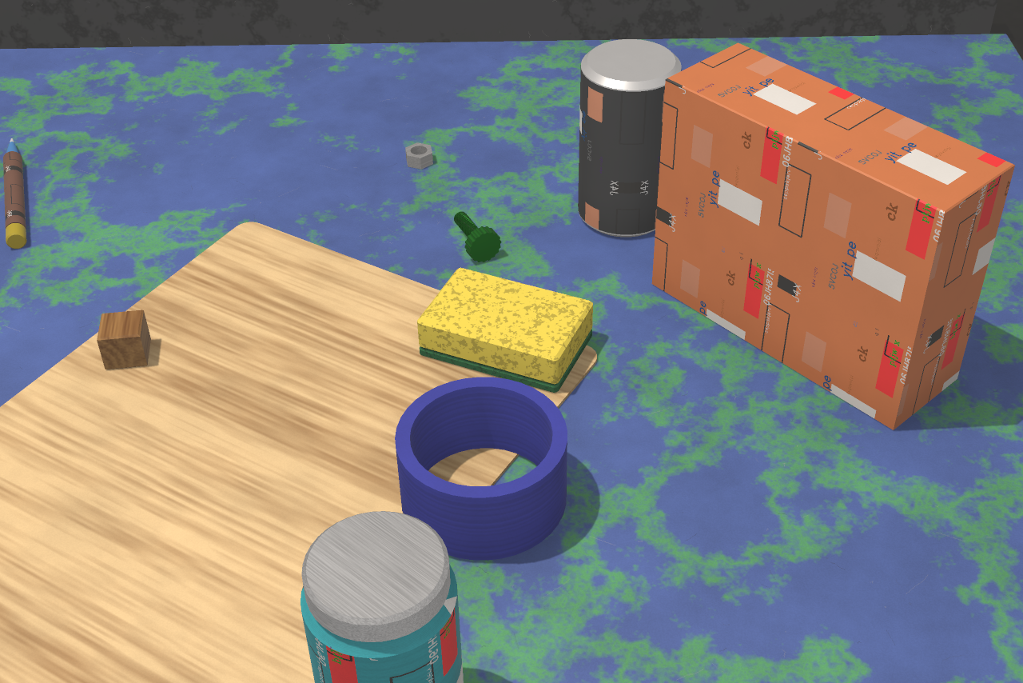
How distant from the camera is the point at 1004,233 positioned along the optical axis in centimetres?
91.7

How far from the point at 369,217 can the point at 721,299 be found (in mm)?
267

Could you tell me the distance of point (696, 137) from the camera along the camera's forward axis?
2.568ft

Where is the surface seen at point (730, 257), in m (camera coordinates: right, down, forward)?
(0.134, -0.052, 0.808)

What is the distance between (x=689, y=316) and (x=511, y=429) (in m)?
0.171

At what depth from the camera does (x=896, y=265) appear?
710 mm

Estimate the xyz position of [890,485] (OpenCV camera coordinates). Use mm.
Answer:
(212, 80, 737)

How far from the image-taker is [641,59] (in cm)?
86.5

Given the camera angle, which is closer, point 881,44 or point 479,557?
point 479,557

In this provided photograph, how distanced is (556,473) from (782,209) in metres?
0.207

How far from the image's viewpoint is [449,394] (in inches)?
28.65

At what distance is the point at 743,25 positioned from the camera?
1210 millimetres

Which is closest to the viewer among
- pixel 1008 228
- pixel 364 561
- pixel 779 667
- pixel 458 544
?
pixel 364 561

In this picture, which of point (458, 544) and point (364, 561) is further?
point (458, 544)

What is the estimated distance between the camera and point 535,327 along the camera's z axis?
79.9cm

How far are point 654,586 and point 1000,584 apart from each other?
0.586 feet

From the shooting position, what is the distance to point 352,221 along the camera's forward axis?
941 millimetres
